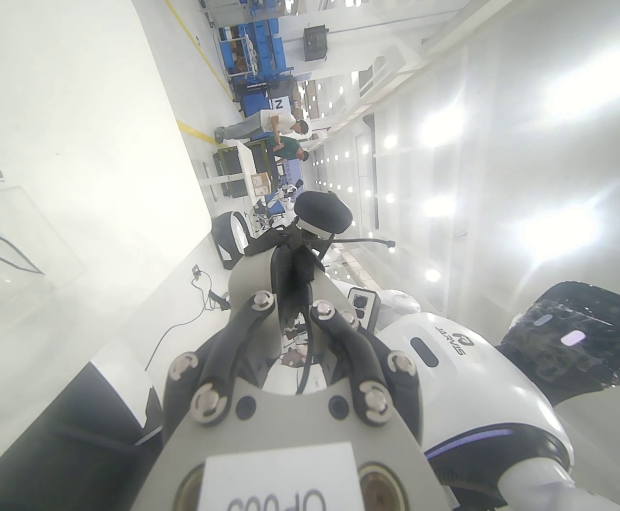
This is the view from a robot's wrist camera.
The point at (376, 308) has a depth from the camera of 27 centimetres.
Relative to the camera, the point at (197, 78) sits at a depth of 306 centimetres.
The point at (111, 470) and the point at (158, 299) are 99 centimetres apart.
The 3D distance between the point at (175, 52) and the point at (204, 321) comes to 297 centimetres.
The point at (204, 321) has a depth from the camera of 191 centimetres.
The camera sees the point at (111, 470) at a depth of 53 centimetres.
